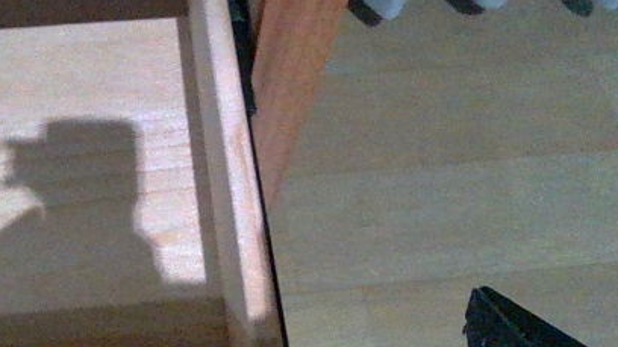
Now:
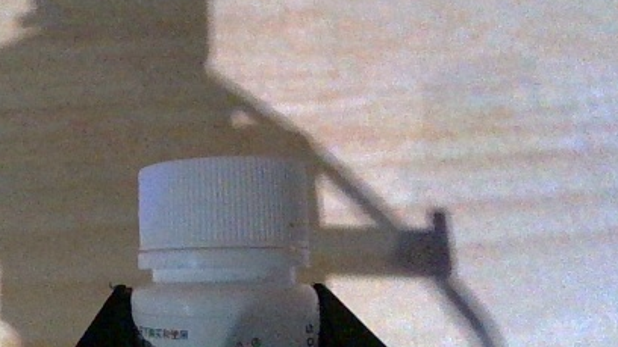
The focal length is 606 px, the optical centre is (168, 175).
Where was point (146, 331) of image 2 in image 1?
moved
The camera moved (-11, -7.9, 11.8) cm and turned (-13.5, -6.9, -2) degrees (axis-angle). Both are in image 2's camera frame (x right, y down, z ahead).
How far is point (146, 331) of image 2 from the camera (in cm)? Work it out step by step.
Same point in image 1: it moved, so can't triangulate
Depth ≈ 8.2 cm
